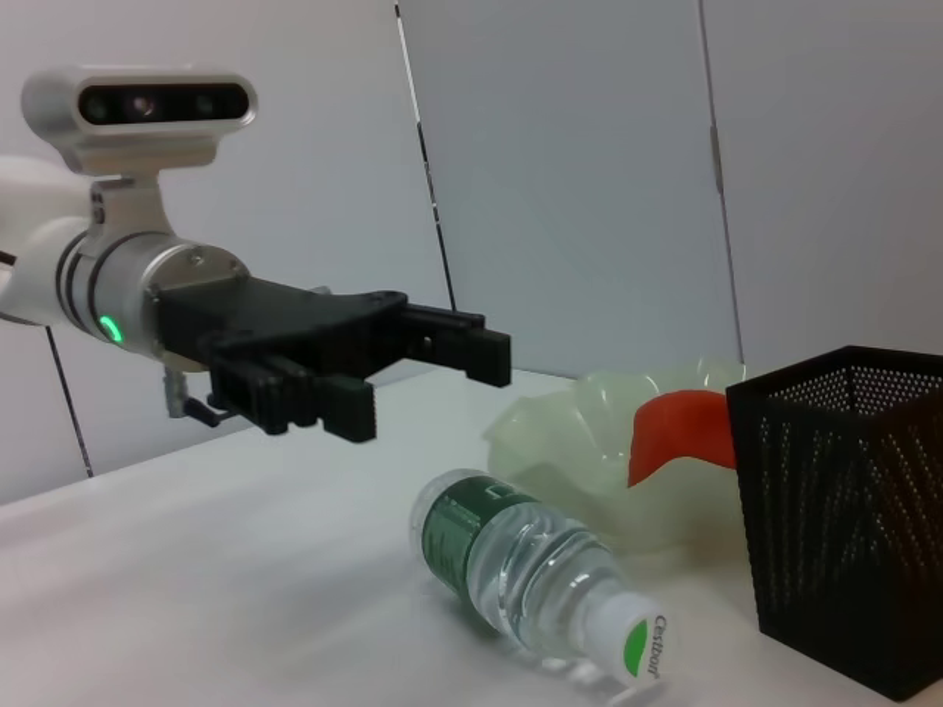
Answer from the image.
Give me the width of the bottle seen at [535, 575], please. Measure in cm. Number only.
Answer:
6.1
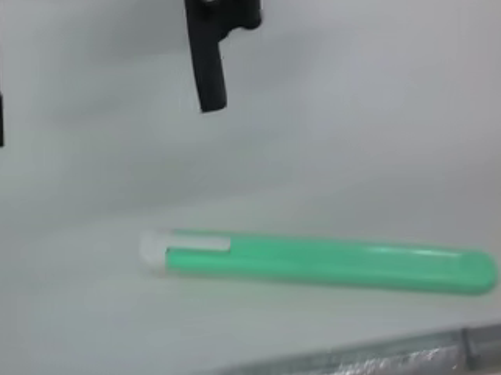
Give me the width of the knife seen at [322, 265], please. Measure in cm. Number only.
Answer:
1.7
